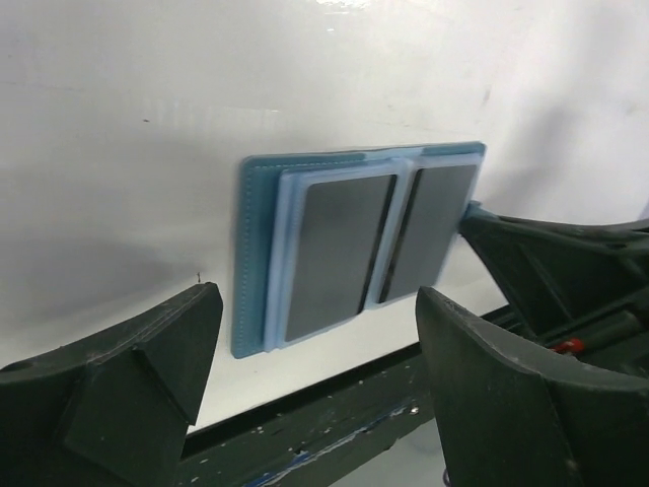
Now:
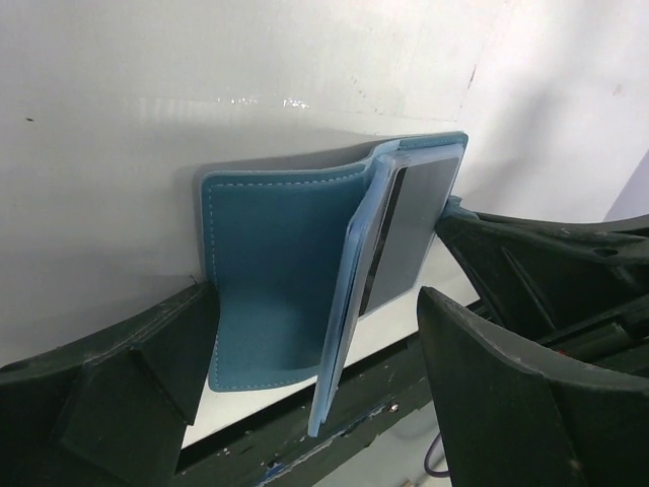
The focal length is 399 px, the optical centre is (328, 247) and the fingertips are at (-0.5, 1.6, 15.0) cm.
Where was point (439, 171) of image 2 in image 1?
[457, 176]
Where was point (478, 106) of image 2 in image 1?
[494, 121]
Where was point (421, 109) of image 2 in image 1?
[441, 122]
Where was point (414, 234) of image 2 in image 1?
[434, 232]
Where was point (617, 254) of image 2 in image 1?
[626, 247]
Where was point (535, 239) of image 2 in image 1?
[550, 236]
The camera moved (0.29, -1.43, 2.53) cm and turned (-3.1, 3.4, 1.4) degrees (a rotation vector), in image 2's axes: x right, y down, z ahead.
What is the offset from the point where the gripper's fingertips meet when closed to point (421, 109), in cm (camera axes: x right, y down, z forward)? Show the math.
Same point in image 1: (441, 122)
Lens distortion: small, but the point shifts too little to triangulate reliably
Depth: about 17.8 cm
Right of the camera = (x - centre x) * depth / focal length = (421 - 328) * 17.8 / 399 = 4.1 cm
Down from the camera = (y - centre y) * depth / focal length = (109 - 247) * 17.8 / 399 = -6.2 cm
From the fingertips = (right, down, depth) - fingertips = (4.1, -6.2, 17.8) - (-0.5, 1.6, 15.0) = (4.6, -7.8, 2.8) cm
If I closed now, would that point be between the fingertips? no
